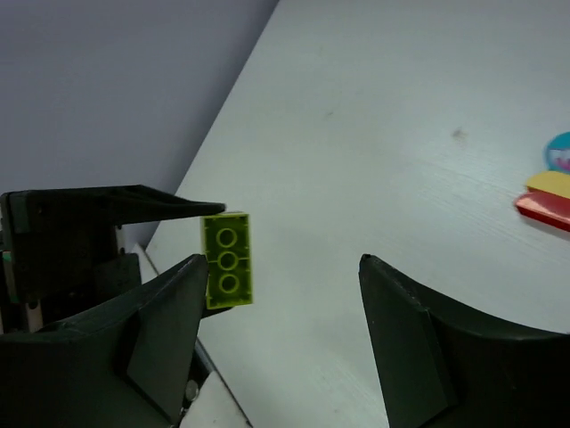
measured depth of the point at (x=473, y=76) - 394 mm
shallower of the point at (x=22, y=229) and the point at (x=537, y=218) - the point at (x=22, y=229)
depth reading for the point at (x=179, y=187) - 755 mm
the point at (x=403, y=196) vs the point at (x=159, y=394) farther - the point at (x=403, y=196)
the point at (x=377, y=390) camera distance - 364 mm
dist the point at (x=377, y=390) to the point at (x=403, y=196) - 214 mm
